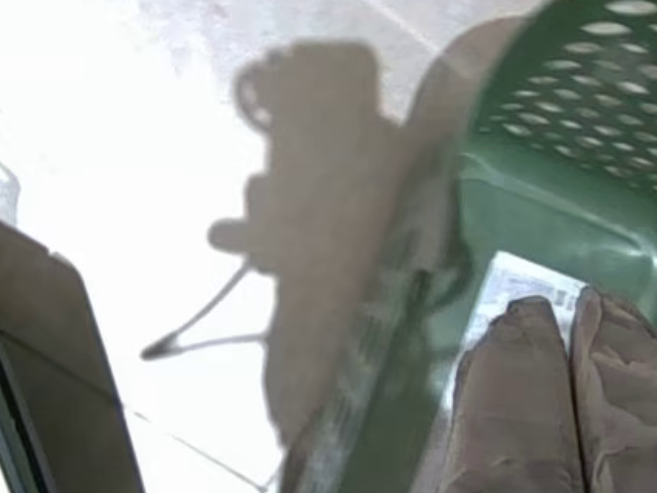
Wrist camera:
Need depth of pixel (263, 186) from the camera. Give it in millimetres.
Approx. 643 mm.
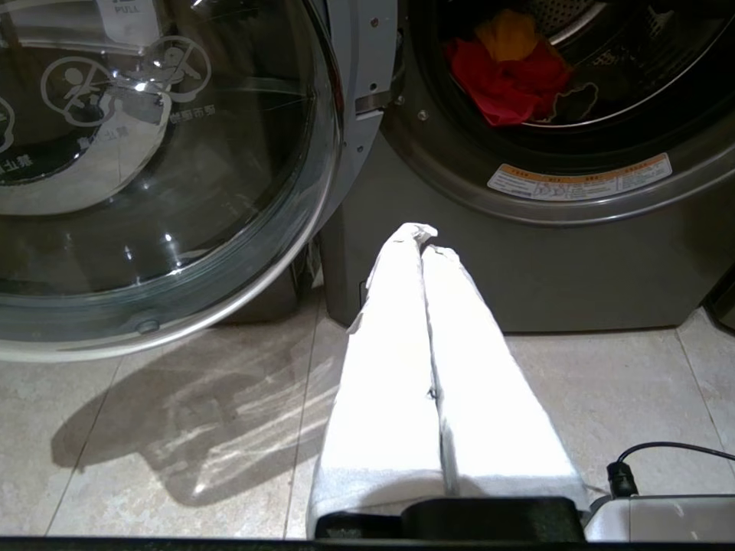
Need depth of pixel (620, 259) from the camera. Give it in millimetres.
Approx. 731 mm.
